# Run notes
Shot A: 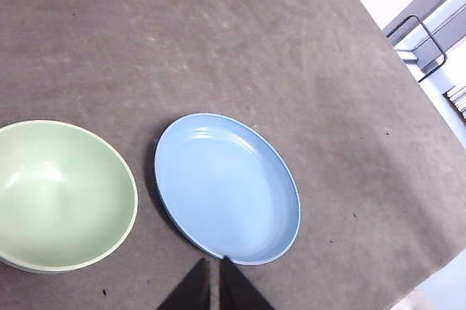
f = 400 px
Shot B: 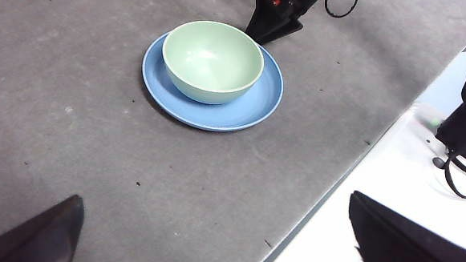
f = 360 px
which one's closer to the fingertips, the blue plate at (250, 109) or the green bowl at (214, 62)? blue plate
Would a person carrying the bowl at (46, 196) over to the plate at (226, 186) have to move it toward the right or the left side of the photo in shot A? right
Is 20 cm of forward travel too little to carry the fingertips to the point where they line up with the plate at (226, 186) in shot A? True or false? true
